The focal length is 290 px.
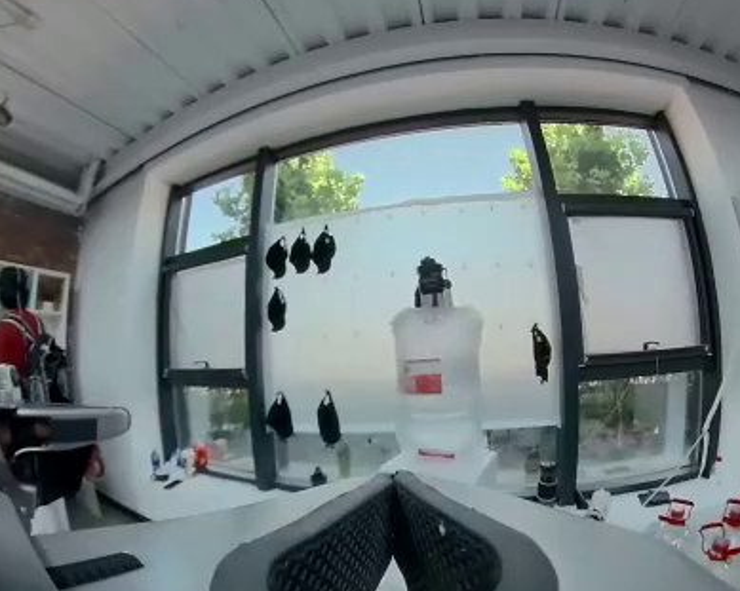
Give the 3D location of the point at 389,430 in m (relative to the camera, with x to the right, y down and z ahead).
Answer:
(0.092, 0.695, 1.378)

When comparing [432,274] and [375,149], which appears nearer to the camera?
[432,274]

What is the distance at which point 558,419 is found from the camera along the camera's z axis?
112.6cm

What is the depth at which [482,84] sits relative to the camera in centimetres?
134.7

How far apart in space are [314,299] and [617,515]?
1.877 metres

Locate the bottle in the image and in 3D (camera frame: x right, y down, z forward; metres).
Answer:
[436,373], at (0.179, 0.209, 0.741)

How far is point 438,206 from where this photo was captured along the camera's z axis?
4.998 feet

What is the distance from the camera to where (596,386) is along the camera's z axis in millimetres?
1118

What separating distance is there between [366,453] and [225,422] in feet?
3.237

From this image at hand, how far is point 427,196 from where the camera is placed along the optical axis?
1.562 m

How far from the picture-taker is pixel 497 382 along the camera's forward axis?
1269 mm

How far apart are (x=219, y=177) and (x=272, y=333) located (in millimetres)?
1304

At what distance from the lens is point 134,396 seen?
1.627 metres

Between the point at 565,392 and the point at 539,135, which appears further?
the point at 539,135

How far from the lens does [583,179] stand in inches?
52.12

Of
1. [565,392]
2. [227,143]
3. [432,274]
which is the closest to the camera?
[432,274]

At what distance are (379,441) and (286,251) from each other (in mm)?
1211

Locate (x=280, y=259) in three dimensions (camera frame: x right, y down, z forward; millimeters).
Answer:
(-532, -221, 1709)
